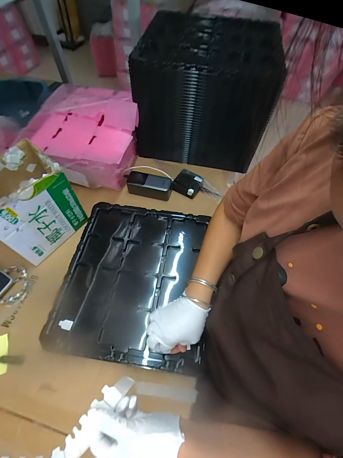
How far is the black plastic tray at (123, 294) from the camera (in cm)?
54.7
